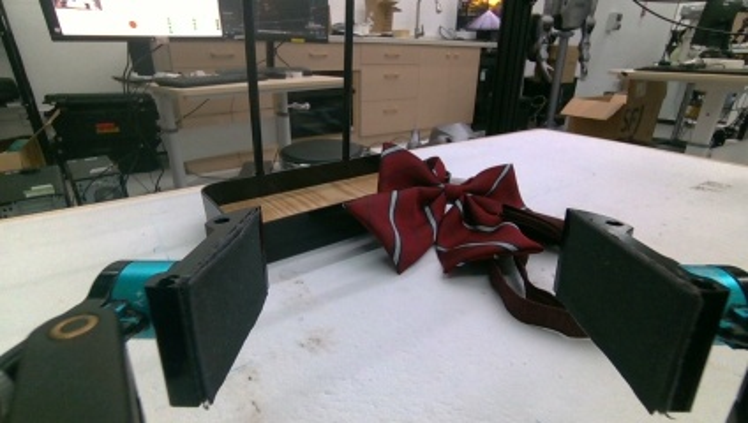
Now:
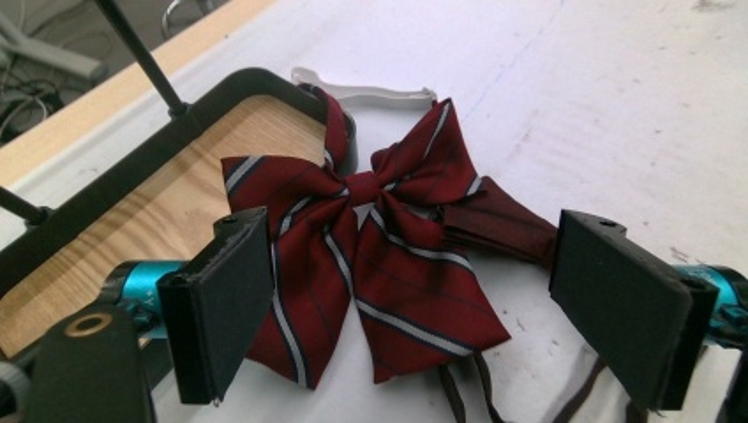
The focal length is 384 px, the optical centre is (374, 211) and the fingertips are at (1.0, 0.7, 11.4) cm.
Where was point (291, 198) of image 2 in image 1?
[410, 180]
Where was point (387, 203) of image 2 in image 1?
[467, 201]
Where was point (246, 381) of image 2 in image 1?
[362, 262]
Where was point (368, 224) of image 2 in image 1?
[453, 209]
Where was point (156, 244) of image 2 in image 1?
[313, 204]
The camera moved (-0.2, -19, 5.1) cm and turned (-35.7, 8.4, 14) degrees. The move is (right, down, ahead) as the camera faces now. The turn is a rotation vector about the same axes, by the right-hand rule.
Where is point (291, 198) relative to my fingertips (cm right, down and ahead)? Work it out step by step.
Match in image 1: (410, 180)
Lens distortion: small
Corrected for the turn = (410, 180) rotated by (35.7, -8.4, -14) degrees = (307, -115)
Parallax in y = -115 - 198 = -313 px
Pixels from centre = -115 - 211 = -326 px
Depth = (focal length * move down - pixels from centre * move ahead) / parallax = (384 * (-19) - (-326) * 5.1) / (-313) = (-7296 - (-1662.6)) / (-313) = -5633.4 / (-313) = 18.0 cm
Right of the camera = (x - centre x) * depth / focal length = (291 - 374) * 18.0 / 384 = -3.9 cm
Down from the camera = (y - centre y) * depth / focal length = (198 - 211) * 18.0 / 384 = -0.6 cm
Offset = (right, down, depth) - fingertips = (-3.9, -0.6, 18.0) - (1.0, 0.7, 11.4) = (-4.9, -1.3, 6.6) cm
Between the fingers? no
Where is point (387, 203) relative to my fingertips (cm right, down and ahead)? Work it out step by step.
Match in image 1: (467, 201)
Lens distortion: small
Corrected for the turn = (467, 201) rotated by (35.7, -8.4, -14) degrees = (383, -97)
Parallax in y = -97 - 203 = -300 px
Pixels from centre = -97 - 211 = -308 px
Depth = (focal length * move down - pixels from centre * move ahead) / parallax = (384 * (-19) - (-308) * 5.1) / (-300) = (-7296 - (-1570.8)) / (-300) = -5725.2 / (-300) = 19.1 cm
Right of the camera = (x - centre x) * depth / focal length = (387 - 374) * 19.1 / 384 = 0.6 cm
Down from the camera = (y - centre y) * depth / focal length = (203 - 211) * 19.1 / 384 = -0.4 cm
Offset = (right, down, depth) - fingertips = (0.6, -0.4, 19.1) - (1.0, 0.7, 11.4) = (-0.4, -1.1, 7.7) cm
Between the fingers? no
